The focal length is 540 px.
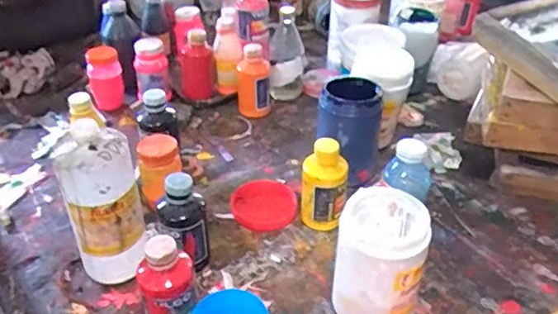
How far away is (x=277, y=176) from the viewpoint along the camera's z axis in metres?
0.889

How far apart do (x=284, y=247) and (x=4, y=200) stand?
1.521 ft

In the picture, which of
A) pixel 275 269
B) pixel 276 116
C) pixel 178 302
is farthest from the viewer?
pixel 276 116

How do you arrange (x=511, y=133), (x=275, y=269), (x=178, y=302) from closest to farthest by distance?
1. (x=178, y=302)
2. (x=275, y=269)
3. (x=511, y=133)

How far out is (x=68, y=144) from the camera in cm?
59.1

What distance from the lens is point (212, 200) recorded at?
0.820 m

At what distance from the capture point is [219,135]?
3.191 ft

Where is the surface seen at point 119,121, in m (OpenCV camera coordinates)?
(-0.297, -0.067, 1.009)

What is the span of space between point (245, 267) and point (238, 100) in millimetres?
406

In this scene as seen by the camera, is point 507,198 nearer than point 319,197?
No

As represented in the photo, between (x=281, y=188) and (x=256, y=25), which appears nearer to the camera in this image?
(x=281, y=188)

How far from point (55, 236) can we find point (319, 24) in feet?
2.833

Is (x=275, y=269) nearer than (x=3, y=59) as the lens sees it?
Yes

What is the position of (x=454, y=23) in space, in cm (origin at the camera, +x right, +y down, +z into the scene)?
(43.2, -32.8, 133.7)

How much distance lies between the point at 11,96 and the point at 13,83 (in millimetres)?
72

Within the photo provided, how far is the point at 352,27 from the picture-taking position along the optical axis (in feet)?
3.609

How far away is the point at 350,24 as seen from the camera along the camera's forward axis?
3.597ft

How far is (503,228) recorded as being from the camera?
0.778m

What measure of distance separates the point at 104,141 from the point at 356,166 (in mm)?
390

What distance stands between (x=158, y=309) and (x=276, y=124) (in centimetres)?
50.9

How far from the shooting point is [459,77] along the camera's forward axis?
1.033 meters

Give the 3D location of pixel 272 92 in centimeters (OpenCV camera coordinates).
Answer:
(-1.2, -12.6, 106.7)

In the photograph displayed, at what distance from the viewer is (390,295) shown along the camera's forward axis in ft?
1.875
